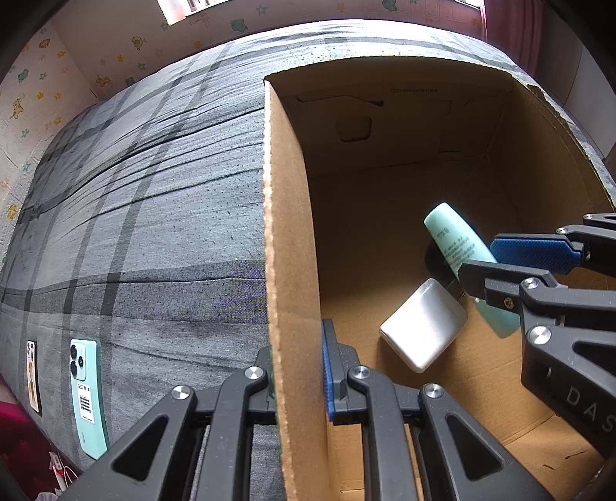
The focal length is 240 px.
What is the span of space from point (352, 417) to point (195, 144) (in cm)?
36.6

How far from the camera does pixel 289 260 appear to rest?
8.7cm

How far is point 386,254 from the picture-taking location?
0.181 meters

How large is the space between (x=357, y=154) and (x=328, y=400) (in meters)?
0.198

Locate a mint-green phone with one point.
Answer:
(87, 393)

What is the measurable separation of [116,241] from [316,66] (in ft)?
0.996

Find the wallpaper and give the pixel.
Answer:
[33, 103]

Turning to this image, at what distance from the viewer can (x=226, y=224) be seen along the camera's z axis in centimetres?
22.0

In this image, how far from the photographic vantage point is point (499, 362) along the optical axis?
12.7cm

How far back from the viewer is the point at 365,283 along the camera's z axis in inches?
6.86

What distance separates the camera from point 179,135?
12.93 inches

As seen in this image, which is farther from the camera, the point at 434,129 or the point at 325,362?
the point at 434,129

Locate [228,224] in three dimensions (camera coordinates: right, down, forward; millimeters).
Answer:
(-76, -26, 220)

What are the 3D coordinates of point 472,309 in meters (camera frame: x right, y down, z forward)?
(0.128, 0.043, 0.150)

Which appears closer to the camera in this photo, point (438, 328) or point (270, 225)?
point (270, 225)

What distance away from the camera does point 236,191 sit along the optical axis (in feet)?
0.781

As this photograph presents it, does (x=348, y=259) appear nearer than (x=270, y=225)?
No

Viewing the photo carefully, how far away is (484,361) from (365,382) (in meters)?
0.135

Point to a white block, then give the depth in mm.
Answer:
[422,324], 131 mm

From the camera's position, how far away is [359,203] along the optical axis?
0.669ft

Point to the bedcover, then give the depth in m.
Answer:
[134, 231], 0.242 m
